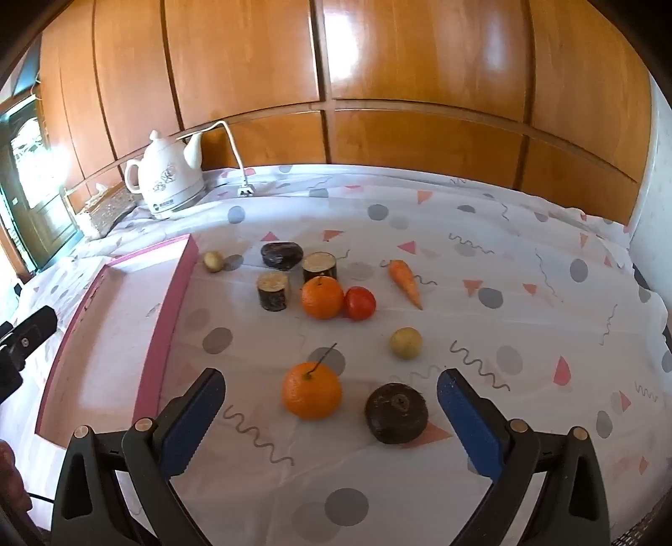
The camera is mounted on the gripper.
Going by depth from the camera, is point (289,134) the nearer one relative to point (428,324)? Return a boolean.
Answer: False
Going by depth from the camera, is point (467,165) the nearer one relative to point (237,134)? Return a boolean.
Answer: True
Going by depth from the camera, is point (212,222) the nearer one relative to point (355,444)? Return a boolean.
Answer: False
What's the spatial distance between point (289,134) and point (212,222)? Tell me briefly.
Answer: Approximately 9.8 inches.
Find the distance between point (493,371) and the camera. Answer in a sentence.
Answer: I'd estimate 7.2 inches.
